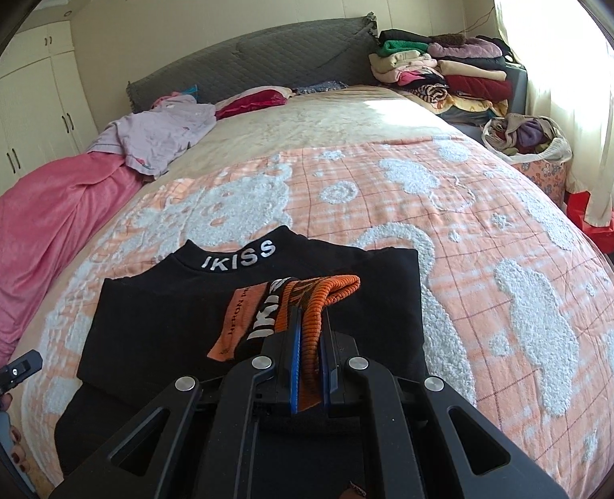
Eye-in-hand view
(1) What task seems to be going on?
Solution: Someone seems to be folding or sorting clothes on a bed.
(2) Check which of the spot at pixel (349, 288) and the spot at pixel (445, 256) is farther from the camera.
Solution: the spot at pixel (445, 256)
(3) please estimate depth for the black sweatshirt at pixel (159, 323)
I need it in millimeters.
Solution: roughly 211mm
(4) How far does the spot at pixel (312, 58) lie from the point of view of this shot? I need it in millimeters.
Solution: roughly 1404mm
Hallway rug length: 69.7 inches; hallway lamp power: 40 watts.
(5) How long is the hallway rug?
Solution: 69.7 inches
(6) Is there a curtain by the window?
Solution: Yes, a sheer white one.
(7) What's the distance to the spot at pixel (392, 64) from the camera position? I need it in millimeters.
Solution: roughly 1113mm
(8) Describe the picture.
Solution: A black garment with white lettering and an orange ribbed cuff lies on a patterned bedspread in front of a dark gripper, with piles of clothes around the bed and a white wardrobe to the left.
